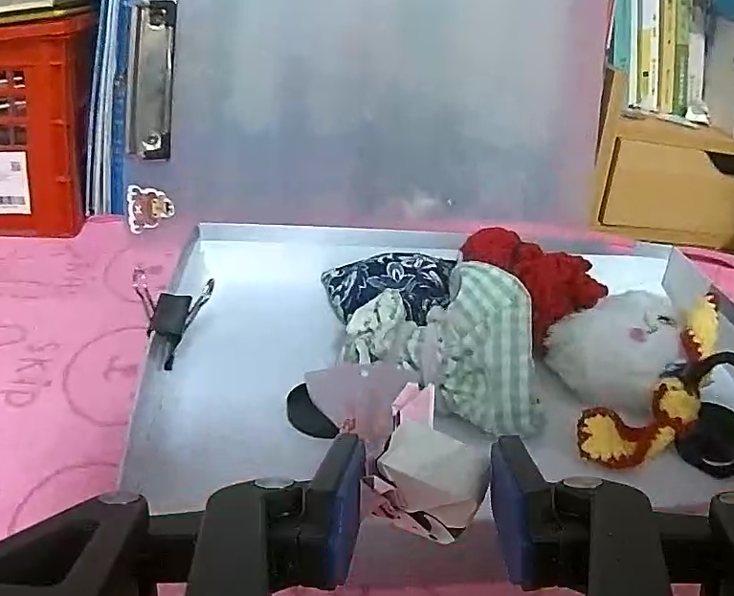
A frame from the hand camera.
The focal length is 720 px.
[INFO] the surface at (514, 527) ↔ the surface at (368, 281) distance: 263 millimeters.
[INFO] camera range to the surface at (367, 25): 427 millimeters.
[INFO] depth to the surface at (294, 404): 297 millimeters.
[INFO] true distance the surface at (215, 251) to the surface at (367, 25): 170 millimeters.
[INFO] viewer distance to the surface at (717, 153): 500 millimeters.
